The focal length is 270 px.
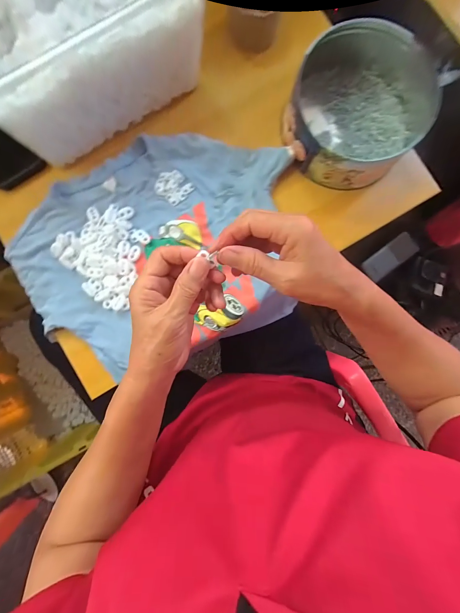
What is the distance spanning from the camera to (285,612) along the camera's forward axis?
134 mm

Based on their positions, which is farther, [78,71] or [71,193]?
[71,193]

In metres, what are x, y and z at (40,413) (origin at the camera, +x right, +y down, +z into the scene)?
(-0.580, 0.327, 0.821)

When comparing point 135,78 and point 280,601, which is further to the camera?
point 135,78

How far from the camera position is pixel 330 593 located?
5.34 inches

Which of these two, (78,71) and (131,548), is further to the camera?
(78,71)

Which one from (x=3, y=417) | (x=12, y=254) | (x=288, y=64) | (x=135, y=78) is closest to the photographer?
(x=135, y=78)

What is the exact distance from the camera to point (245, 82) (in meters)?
0.406

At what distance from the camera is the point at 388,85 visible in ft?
1.332

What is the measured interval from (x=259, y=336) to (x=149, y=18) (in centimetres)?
45.2

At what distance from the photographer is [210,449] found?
0.819 ft

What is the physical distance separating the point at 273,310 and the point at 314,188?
0.202 m

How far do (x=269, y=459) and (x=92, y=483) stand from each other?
0.598 ft

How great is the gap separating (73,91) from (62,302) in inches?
9.91

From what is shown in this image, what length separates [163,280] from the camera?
0.826 feet

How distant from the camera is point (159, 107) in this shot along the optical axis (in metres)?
0.387

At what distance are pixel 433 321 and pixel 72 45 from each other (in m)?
0.750

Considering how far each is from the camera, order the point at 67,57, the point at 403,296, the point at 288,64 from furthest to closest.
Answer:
1. the point at 403,296
2. the point at 288,64
3. the point at 67,57

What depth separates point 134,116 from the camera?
38.0cm

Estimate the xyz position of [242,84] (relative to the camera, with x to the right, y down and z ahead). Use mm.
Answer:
(18, -336, 406)

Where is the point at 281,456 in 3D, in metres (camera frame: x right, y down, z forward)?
(0.043, 0.124, 0.221)

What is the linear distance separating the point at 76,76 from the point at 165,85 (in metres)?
0.121

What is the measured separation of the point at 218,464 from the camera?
0.229 metres
